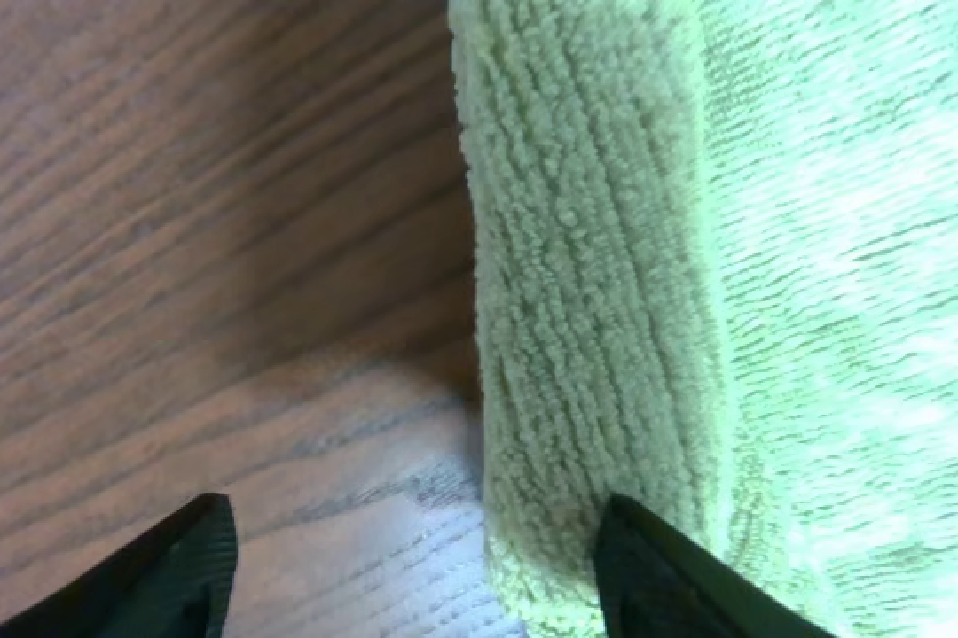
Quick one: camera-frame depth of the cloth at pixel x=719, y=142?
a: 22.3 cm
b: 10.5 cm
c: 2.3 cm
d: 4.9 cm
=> b
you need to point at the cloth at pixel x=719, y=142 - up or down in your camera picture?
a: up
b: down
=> a
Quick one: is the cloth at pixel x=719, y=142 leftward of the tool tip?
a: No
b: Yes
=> a
